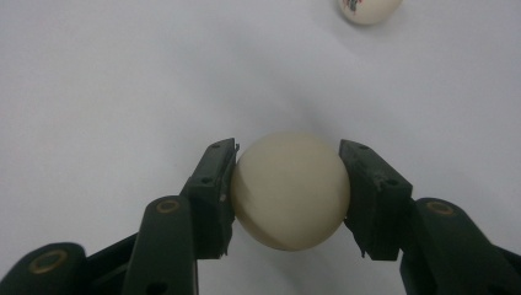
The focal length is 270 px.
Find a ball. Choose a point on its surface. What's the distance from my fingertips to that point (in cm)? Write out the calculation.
Where the fingertips would meet: at (281, 162), depth ~ 11.2 cm
Ball: at (290, 178), depth ~ 7.5 cm
Forward = object depth - fingertip depth = 7.5 - 11.2 = -3.7 cm
Right of the fingertips ~ 0.0 cm
Down from the fingertips ~ 0.2 cm
Straight-line distance = sqrt(forward**2 + right**2 + down**2) = sqrt((-3.7)**2 + 0.0**2 + 0.2**2) = 3.7 cm
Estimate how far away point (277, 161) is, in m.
0.079
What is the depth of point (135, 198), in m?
0.147
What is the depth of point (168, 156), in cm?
15.4
